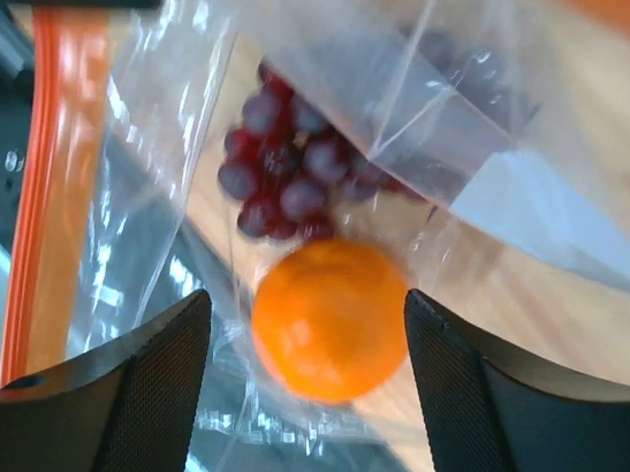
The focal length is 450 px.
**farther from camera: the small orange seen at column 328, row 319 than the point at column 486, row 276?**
no

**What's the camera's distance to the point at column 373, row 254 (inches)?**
8.4

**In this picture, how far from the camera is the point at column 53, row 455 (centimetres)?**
5.9

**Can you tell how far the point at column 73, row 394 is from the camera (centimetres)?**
6.6

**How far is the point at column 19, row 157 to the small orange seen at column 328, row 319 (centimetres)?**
24.9

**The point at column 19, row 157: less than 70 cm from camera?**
yes

